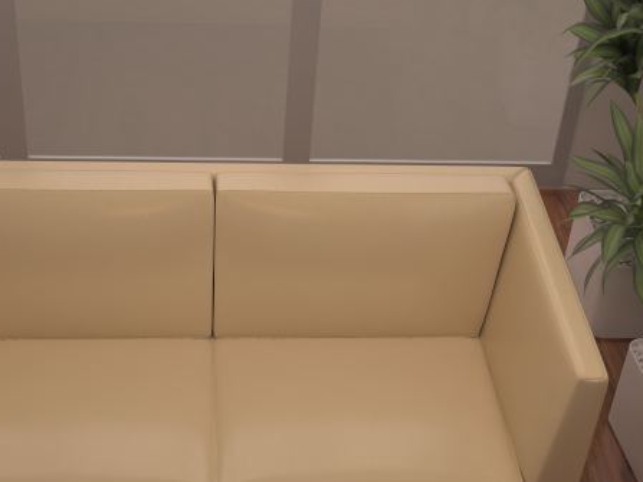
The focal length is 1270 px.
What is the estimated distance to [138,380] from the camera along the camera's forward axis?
3317 mm

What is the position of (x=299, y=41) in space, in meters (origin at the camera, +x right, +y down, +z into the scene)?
(-0.07, -0.69, 4.39)

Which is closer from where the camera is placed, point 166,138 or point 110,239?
point 110,239

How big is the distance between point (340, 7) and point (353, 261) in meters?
1.27

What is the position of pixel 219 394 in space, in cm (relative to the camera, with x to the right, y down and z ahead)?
(-27, 40, 332)

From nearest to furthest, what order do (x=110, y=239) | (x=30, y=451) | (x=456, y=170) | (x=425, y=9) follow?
(x=30, y=451) < (x=110, y=239) < (x=456, y=170) < (x=425, y=9)

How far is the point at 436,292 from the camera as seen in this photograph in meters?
3.47

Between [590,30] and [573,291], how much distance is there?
3.37 ft

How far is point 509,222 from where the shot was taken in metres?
3.41

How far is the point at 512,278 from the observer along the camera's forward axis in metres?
3.37

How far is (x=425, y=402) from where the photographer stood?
3321 millimetres

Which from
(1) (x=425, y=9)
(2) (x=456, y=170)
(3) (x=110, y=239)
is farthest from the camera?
(1) (x=425, y=9)

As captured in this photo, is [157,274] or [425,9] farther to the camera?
[425,9]

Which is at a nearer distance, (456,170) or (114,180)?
(114,180)

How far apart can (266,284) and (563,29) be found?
1678mm

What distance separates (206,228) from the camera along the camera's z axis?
10.9ft

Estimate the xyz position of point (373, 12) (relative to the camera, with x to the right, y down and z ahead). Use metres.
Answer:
(0.18, -0.78, 4.35)

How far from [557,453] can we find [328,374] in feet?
2.18

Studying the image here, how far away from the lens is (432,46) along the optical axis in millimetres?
4455

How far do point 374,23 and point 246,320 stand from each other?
4.53 ft

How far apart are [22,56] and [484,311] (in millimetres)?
1870

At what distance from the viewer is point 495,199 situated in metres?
3.38

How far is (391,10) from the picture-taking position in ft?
14.3
